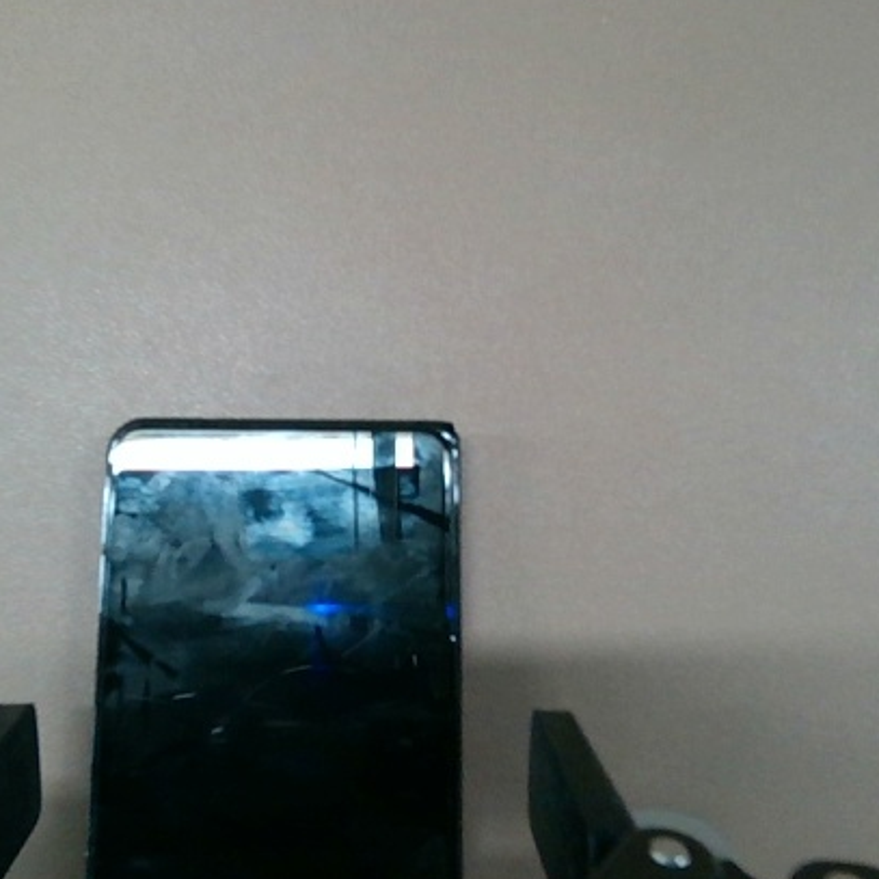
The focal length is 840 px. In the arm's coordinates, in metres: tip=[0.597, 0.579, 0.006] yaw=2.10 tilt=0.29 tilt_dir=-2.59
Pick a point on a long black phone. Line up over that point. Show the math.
Long black phone: pixel (279, 683)
Going straight down, the gripper lands at: (291, 730)
Offset right in the image ≈ -0.003 m
Offset up in the image ≈ 0.010 m
Image right, in the arm's axes = (cos(yaw), sin(yaw)) = (cos(2.10), sin(2.10)) = (-0.505, 0.863)
Image up, in the arm's axes = (-sin(yaw), cos(yaw)) = (-0.863, -0.505)
Move = offset right × image right + offset up × image up = -0.003 × (-0.505, 0.863) + 0.010 × (-0.863, -0.505) = (-0.007, -0.008) m
Target = tip + move = (0.597, 0.579) + (-0.007, -0.008) = (0.590, 0.571) m
Distance to move = √((-0.007)² + (-0.008)²) = 0.011 m
Lined up already (within 0.02 m)? 0.011 < 0.02, so yes
